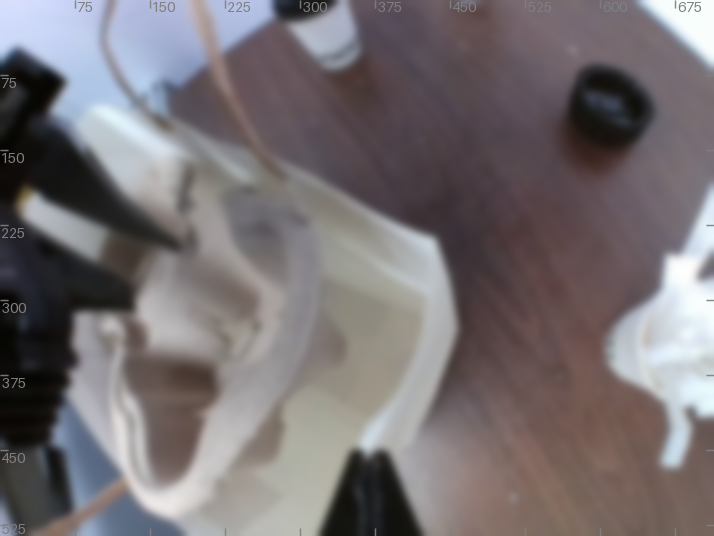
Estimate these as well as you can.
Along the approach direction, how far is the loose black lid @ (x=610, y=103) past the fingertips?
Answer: 0.294 m
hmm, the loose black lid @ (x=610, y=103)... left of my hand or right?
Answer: right
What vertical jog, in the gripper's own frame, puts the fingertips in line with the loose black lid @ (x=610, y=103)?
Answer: up: 0.117 m
